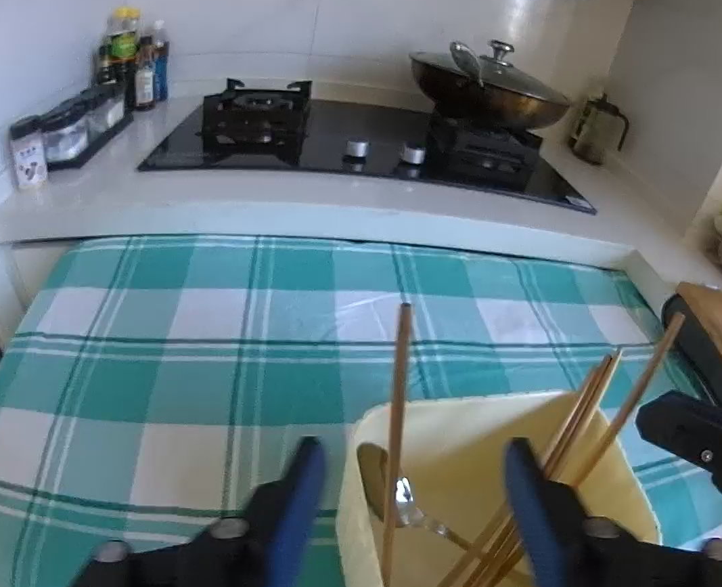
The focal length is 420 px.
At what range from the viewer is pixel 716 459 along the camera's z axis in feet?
0.349

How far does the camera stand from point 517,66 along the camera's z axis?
90.8 centimetres

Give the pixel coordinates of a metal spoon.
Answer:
(402,495)

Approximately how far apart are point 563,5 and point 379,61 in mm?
501

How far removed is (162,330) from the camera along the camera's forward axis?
39.5cm

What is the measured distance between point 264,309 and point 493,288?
11.16 inches

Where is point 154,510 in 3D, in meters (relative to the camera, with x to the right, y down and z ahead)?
(-0.161, 0.155, 0.256)

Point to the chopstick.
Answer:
[396,421]

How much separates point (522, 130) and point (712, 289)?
1.422ft

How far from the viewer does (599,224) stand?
24.23 inches

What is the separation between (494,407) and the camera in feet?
0.745

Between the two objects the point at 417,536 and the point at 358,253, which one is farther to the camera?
the point at 358,253

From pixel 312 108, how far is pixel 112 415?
73.2cm

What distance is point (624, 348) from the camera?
46.3 centimetres

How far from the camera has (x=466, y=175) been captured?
2.115 feet

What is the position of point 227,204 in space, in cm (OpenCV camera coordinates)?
(-16.7, -11.3, 49.6)

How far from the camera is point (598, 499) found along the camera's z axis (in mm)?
199

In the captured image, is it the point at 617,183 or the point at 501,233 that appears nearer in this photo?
the point at 501,233

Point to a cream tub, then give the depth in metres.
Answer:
(627,479), 0.188 metres

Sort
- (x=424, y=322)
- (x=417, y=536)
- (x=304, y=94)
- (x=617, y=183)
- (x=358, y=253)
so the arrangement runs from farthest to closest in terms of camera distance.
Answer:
(x=617, y=183), (x=304, y=94), (x=358, y=253), (x=424, y=322), (x=417, y=536)

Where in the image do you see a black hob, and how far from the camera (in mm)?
(362,143), 600 mm
